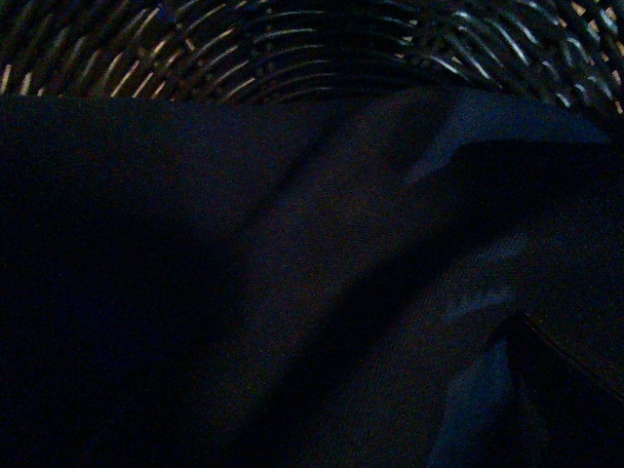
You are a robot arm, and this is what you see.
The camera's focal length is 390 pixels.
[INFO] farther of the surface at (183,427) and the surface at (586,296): The surface at (586,296).
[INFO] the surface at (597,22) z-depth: 174 millimetres.
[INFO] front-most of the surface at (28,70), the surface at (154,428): The surface at (154,428).
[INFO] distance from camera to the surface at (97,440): 63 millimetres.
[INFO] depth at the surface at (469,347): 92 millimetres.
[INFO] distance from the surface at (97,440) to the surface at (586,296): 115 millimetres.
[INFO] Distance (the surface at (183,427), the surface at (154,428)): 6 millimetres.
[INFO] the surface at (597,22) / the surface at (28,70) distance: 253 millimetres.
